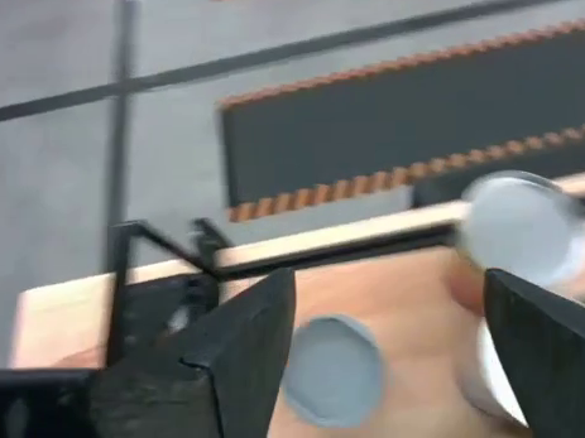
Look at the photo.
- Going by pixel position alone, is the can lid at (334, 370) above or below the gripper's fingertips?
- Below.
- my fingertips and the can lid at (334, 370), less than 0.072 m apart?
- No.
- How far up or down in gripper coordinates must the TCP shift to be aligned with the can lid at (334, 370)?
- Down 0.123 m.
